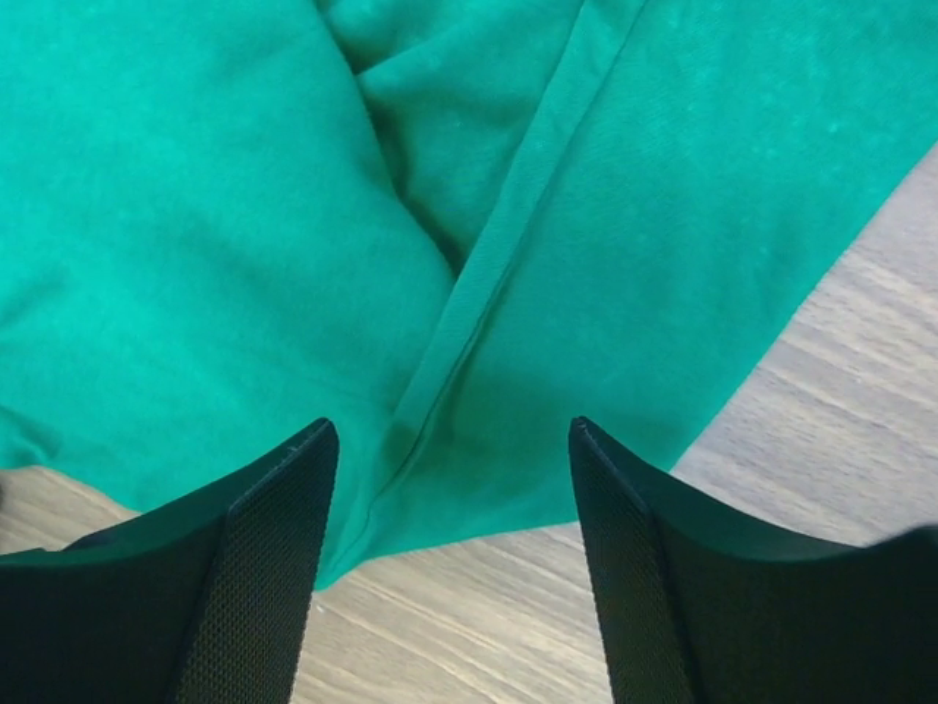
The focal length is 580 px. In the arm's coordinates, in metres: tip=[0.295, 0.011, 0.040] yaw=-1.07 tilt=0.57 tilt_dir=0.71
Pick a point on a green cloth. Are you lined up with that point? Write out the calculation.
Green cloth: pixel (447, 228)
Where the gripper would land: (461, 400)
Gap right in the picture: about -0.004 m
Gap up in the picture: about 0.050 m
Picture right, in the arm's axes = (cos(yaw), sin(yaw)) = (cos(-1.07), sin(-1.07)) = (0.480, -0.877)
Picture up, in the arm's axes = (-sin(yaw), cos(yaw)) = (0.877, 0.480)
Move = gap right * picture right + gap up * picture up = -0.004 * (0.480, -0.877) + 0.050 * (0.877, 0.480) = (0.042, 0.028) m
New position = tip + move = (0.295, 0.011) + (0.042, 0.028) = (0.337, 0.039) m
Distance to move = sqrt(0.042^2 + 0.028^2) = 0.050 m
Lined up (within 0.02 m)? 0.050 >= 0.02, so no
